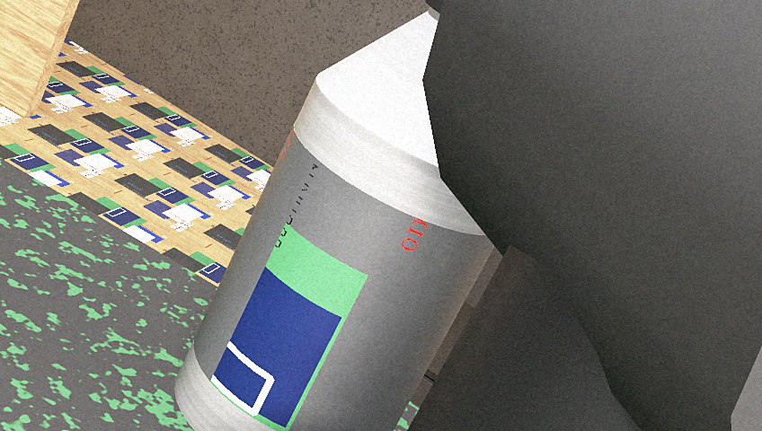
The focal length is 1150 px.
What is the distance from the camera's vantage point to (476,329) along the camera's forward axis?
207mm

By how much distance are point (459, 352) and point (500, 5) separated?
6.3 centimetres

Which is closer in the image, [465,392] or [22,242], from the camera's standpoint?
[465,392]

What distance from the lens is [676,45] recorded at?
0.528ft

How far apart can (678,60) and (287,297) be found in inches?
6.35

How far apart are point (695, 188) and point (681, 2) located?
3.2 cm

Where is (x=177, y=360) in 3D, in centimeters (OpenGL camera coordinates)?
(-6.2, -4.4, -34.9)

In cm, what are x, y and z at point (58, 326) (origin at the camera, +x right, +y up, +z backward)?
(-9.4, -3.2, -33.5)

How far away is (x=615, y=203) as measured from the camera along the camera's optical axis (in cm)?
16.3

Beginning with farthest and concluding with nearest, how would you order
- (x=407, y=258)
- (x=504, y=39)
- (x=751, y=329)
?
(x=407, y=258)
(x=504, y=39)
(x=751, y=329)

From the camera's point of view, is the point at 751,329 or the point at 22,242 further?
the point at 22,242

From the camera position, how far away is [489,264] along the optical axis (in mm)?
1647

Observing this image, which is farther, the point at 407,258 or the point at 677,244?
the point at 407,258

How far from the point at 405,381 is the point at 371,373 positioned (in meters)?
0.014

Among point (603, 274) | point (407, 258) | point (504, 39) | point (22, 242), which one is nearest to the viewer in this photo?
point (603, 274)

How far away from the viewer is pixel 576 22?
18.2cm

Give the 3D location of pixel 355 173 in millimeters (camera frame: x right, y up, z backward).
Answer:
(-6, 10, -287)

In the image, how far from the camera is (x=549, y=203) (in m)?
0.181

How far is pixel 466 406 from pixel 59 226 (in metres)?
0.232

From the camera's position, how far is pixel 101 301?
36.0 cm

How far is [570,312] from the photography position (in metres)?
0.184

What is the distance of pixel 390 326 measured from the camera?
0.984ft
